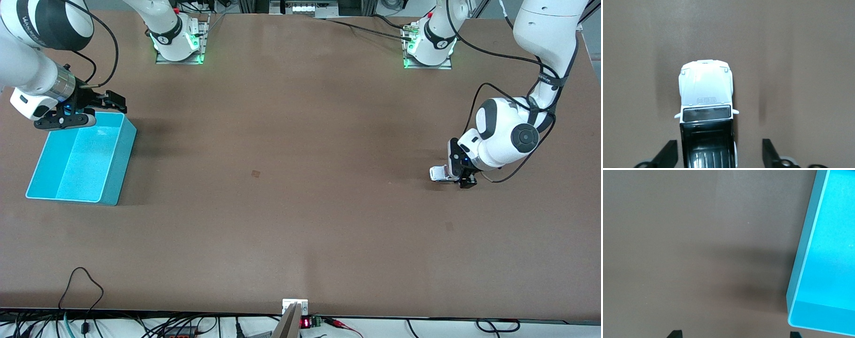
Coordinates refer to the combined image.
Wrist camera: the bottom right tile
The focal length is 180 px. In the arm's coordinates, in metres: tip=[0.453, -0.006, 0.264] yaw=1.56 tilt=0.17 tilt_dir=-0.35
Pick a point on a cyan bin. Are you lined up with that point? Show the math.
Cyan bin: at (804, 255)
Spot straight below the gripper: (750, 264)
Error right in the picture ~ 0.099 m
Error up in the picture ~ 0.039 m
Picture right, in the arm's axes = (cos(yaw), sin(yaw)) = (cos(1.56), sin(1.56)) = (0.011, 1.000)
Picture up, in the arm's axes = (-sin(yaw), cos(yaw)) = (-1.000, 0.011)
Move = error right * picture right + error up * picture up = 0.099 * (0.011, 1.000) + 0.039 * (-1.000, 0.011) = (-0.038, 0.099) m
Goal = tip + move = (0.453, -0.006) + (-0.038, 0.099) = (0.415, 0.093) m
Distance to move = sqrt((-0.038)**2 + 0.099**2) = 0.106 m
Lined up (within 0.02 m)? 0.106 >= 0.02, so no
